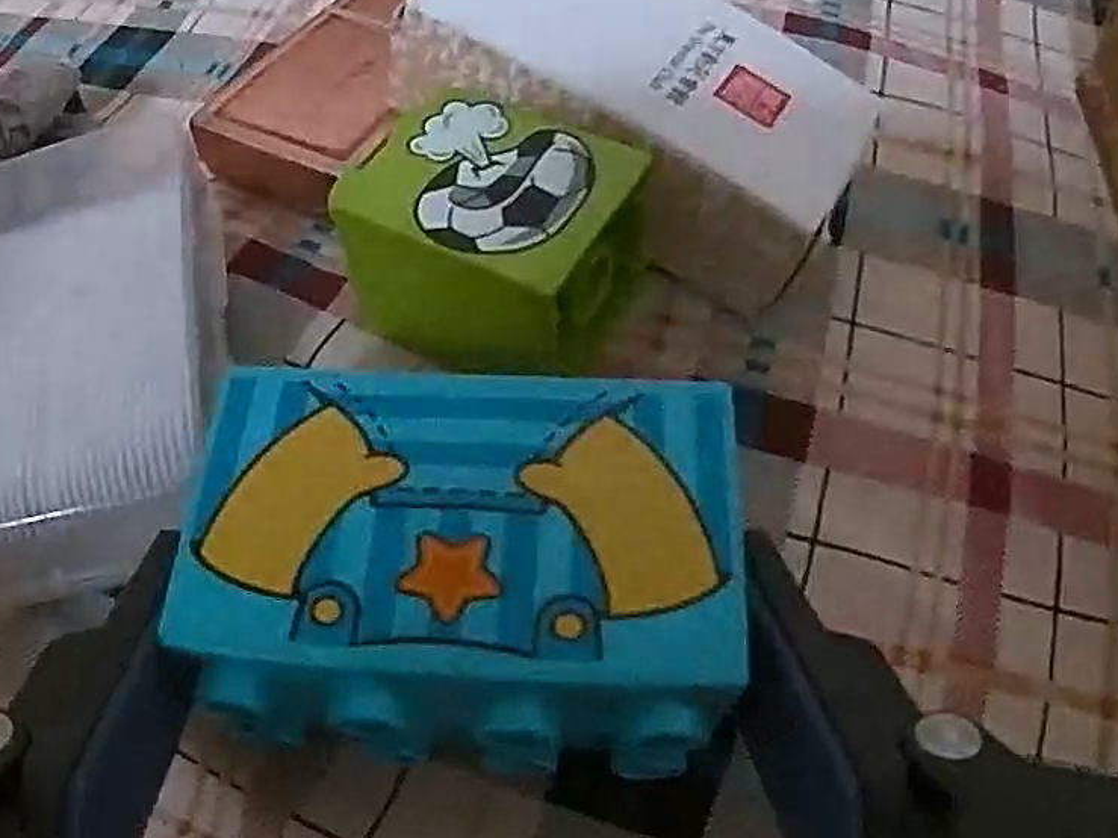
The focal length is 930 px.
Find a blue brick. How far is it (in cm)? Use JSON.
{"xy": [463, 552], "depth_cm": 9.7}
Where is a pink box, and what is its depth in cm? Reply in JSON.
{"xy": [312, 114], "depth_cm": 17.2}
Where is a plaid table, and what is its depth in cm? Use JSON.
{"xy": [978, 356], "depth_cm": 14.2}
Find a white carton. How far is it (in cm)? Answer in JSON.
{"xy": [645, 99], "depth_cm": 14.1}
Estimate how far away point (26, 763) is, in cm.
7.0
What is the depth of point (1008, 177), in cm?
16.7
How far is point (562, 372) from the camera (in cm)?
13.7
